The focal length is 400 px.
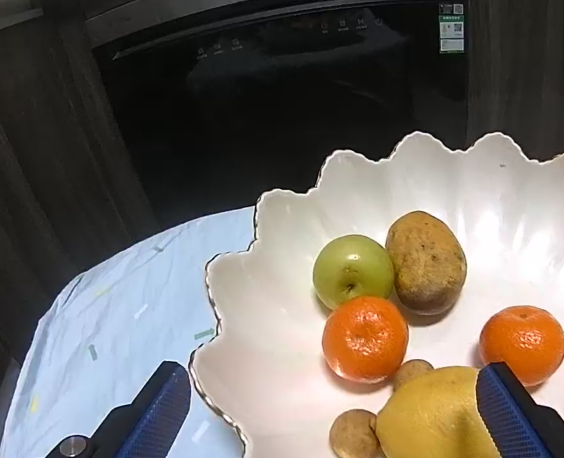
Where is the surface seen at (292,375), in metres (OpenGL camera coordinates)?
(0.004, -0.079, -0.202)

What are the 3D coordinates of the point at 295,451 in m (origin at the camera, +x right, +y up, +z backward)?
(0.004, -0.098, -0.155)

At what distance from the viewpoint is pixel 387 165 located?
278 millimetres

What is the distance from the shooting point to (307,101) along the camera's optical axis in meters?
0.616

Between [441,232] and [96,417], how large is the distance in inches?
9.98

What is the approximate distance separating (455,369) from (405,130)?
570 millimetres

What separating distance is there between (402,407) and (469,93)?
62.0cm

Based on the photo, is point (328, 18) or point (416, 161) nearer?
point (416, 161)

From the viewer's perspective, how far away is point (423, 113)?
2.056 ft

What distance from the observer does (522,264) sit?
0.239 meters

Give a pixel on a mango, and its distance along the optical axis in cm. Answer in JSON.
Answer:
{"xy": [426, 262], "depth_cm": 21.9}

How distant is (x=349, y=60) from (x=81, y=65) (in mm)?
433

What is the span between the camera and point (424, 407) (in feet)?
0.439

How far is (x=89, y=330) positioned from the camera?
0.280 metres

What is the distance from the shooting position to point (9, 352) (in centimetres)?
34.0

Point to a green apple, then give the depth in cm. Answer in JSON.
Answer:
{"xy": [353, 269], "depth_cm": 21.4}

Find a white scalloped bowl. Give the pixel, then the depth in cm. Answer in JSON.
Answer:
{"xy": [561, 220], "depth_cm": 22.9}

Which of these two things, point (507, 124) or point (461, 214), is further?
point (507, 124)

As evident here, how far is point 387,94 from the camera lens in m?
0.607

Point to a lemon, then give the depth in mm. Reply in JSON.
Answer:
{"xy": [431, 426], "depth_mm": 128}

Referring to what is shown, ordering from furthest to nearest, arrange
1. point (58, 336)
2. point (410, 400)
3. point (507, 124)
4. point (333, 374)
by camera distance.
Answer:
point (507, 124) > point (58, 336) > point (333, 374) > point (410, 400)
